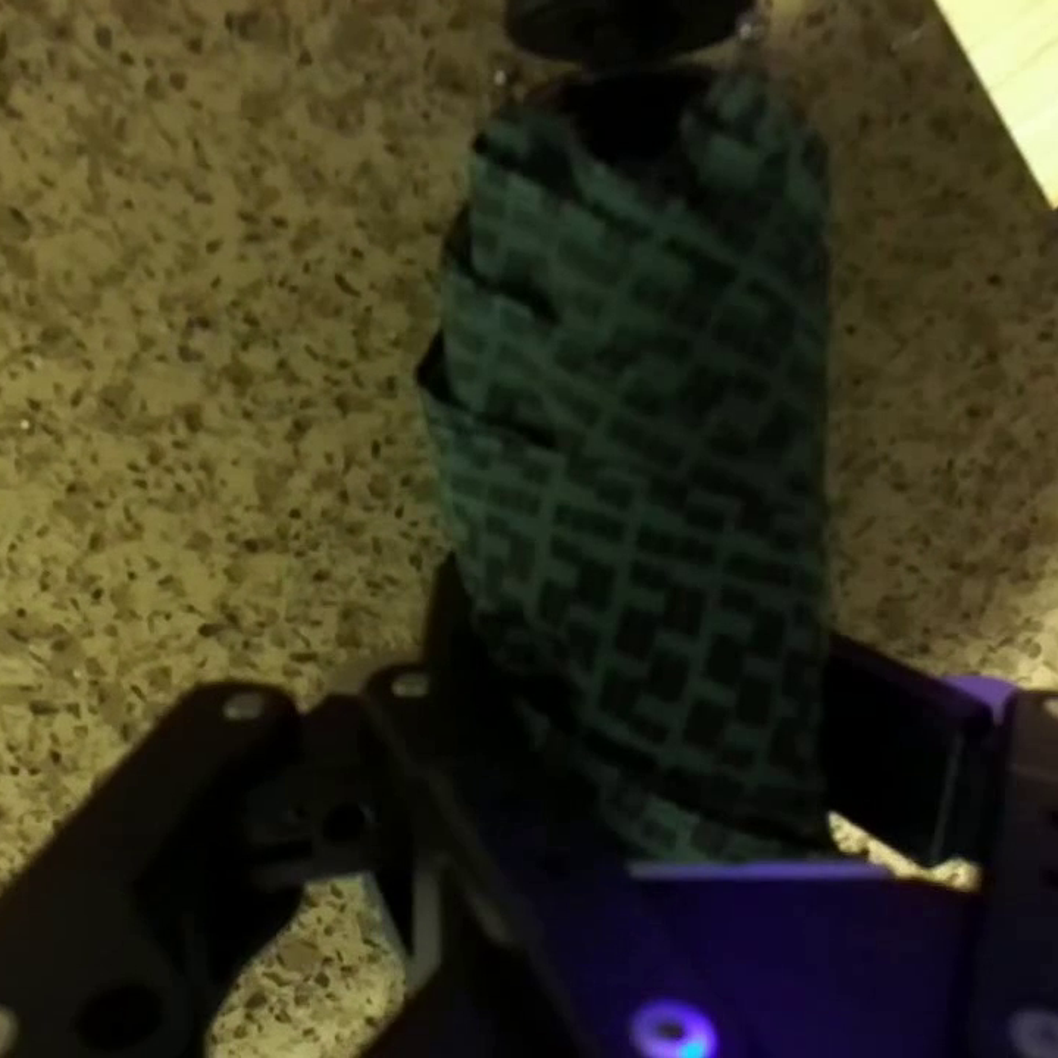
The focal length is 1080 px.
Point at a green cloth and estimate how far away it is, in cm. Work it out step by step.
Position in the image: (623, 365)
Edge pixels: (440, 466), (822, 464)
Span in pixels = √((822 - 440)² + (466 - 464)²) = 382 px
Actual span ≈ 4.7 cm
Distance = focal length · actual span / span in pixels = 1080 · 4.7 / 382 = 13.3 cm
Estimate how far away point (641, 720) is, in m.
0.131
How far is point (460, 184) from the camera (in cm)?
17.9
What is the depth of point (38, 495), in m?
0.181
